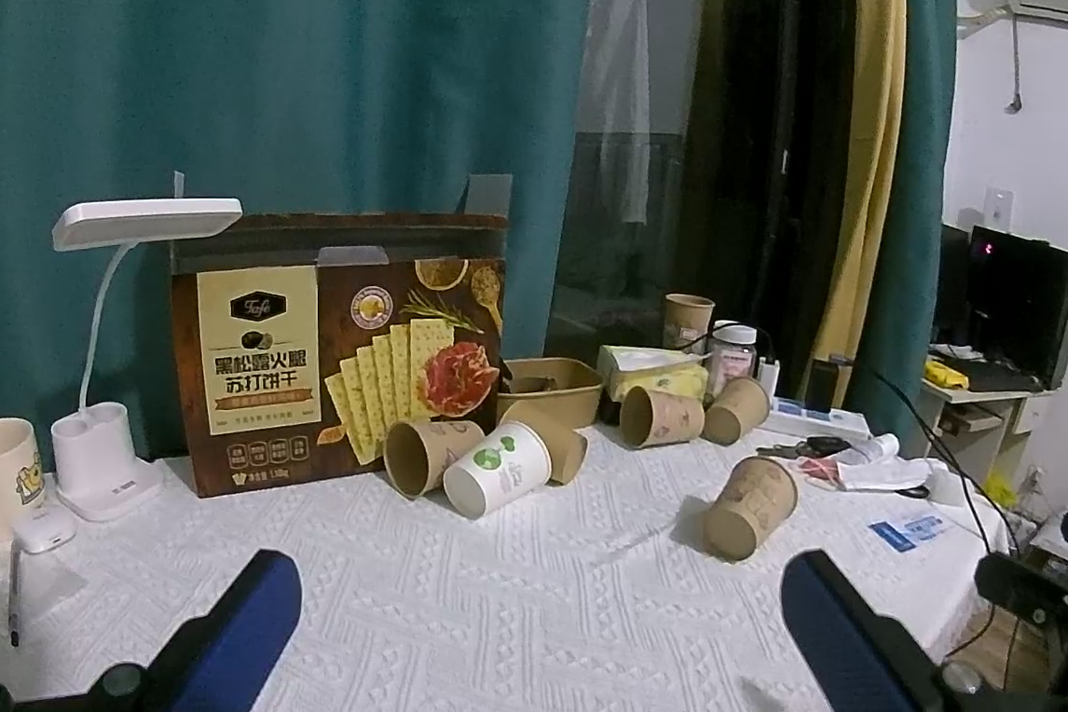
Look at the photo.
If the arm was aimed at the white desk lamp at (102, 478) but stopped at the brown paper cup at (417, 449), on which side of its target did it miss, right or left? right
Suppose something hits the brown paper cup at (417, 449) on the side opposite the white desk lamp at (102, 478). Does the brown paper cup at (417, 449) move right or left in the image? left
